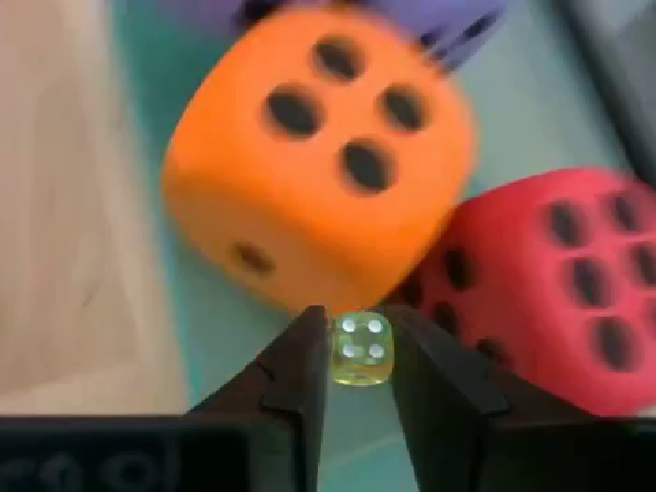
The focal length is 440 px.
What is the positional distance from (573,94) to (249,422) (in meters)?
0.331

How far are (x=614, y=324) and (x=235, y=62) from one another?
13.2cm

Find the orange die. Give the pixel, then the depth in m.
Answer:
(319, 149), 0.118 m

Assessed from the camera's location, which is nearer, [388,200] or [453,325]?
[388,200]

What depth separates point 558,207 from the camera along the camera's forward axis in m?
0.143

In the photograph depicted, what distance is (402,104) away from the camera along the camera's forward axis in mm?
134

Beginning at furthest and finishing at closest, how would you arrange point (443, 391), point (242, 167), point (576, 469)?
point (242, 167), point (443, 391), point (576, 469)

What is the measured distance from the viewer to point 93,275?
164 mm

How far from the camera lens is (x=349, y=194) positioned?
0.118 meters

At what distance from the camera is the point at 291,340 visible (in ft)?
0.271

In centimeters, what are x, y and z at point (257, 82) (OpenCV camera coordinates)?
(-1.9, -4.4, 11.8)

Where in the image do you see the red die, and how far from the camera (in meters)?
(578, 289), 0.131 meters

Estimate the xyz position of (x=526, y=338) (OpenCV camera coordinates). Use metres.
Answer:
(0.058, 0.027, 0.131)

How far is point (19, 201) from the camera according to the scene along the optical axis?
0.162 m

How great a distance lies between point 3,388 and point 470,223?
0.546 feet

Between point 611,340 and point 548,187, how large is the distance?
5.1 centimetres

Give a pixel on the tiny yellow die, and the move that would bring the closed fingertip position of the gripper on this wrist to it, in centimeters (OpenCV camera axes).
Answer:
[361,347], offset (0.1, 0.3, -1.3)

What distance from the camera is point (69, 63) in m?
0.185

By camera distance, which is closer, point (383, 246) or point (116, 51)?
point (383, 246)

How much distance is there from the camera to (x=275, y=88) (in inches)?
4.69
